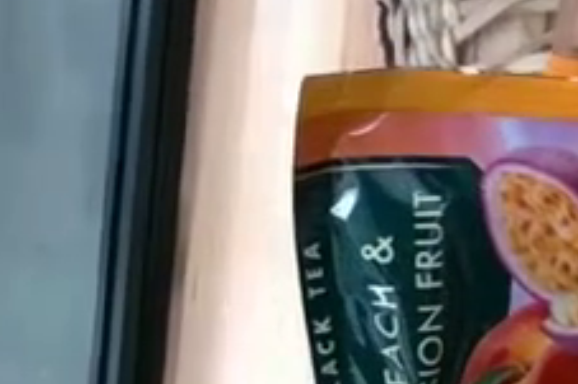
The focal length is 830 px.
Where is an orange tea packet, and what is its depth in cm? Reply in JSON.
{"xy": [543, 217], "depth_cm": 10.7}
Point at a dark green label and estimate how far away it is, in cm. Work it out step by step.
Location: (408, 283)
Edge pixels: (307, 313), (506, 284)
Size in the image = sqrt((506 - 307)^2 + (313 - 284)^2) = 201 px
Real size: about 2.6 cm
Depth = focal length * real size / size in the image = 830 * 2.6 / 201 = 10.7 cm
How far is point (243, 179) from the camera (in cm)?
28.0
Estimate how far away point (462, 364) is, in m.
0.107
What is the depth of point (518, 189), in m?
0.106
